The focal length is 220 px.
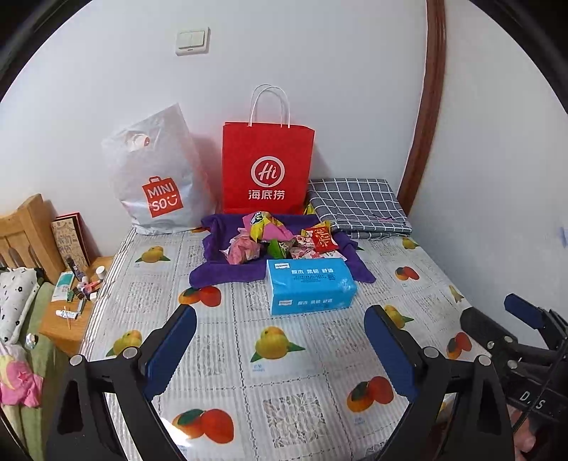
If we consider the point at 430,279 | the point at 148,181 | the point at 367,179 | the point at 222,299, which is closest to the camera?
the point at 222,299

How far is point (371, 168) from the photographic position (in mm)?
703

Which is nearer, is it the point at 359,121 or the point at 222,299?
the point at 222,299

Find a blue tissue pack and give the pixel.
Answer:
(310, 285)

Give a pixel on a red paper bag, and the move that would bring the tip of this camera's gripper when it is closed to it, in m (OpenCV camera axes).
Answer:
(268, 167), offset (-0.028, -0.230, 0.386)

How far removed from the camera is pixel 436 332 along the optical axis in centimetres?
34.1

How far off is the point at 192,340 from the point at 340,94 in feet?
2.356

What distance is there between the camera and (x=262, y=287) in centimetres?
42.1

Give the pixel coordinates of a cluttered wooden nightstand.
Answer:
[76,294]

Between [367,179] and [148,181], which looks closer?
[148,181]

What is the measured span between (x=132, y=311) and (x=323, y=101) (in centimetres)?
70.7

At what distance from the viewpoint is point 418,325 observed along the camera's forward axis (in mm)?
358

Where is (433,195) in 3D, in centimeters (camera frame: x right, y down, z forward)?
(57.4, -18.7, 65.0)

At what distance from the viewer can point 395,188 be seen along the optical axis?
776 mm

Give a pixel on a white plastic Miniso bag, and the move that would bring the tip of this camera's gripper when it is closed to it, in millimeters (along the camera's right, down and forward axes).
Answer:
[156, 181], offset (-287, -186, 304)

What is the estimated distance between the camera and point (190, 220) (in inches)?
20.73

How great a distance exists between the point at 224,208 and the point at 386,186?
0.572 metres

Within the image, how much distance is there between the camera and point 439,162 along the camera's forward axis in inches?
23.23

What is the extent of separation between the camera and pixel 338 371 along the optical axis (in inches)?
11.25

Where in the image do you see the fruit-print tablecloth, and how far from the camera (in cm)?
(284,383), 26.7 cm

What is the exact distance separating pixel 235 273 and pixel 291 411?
0.269m

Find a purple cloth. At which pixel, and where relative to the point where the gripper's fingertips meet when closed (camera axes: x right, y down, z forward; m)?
(220, 273), offset (-0.114, 0.018, 0.276)

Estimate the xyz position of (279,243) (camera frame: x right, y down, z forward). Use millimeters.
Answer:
(-1, -4, 451)
